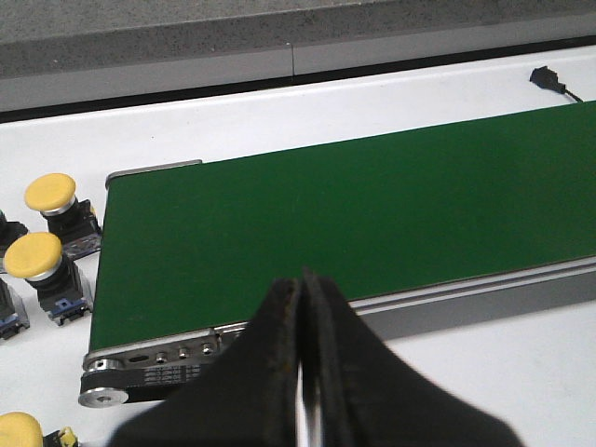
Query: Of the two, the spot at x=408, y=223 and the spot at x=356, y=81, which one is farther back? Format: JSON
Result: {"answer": "spot at x=356, y=81"}
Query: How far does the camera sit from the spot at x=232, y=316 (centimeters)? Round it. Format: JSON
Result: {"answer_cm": 29}
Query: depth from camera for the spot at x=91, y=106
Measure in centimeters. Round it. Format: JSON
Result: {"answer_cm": 55}
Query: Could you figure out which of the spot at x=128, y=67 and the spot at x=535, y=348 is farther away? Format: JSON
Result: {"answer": "spot at x=128, y=67"}
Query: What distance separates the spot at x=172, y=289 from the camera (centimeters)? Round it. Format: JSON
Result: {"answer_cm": 31}
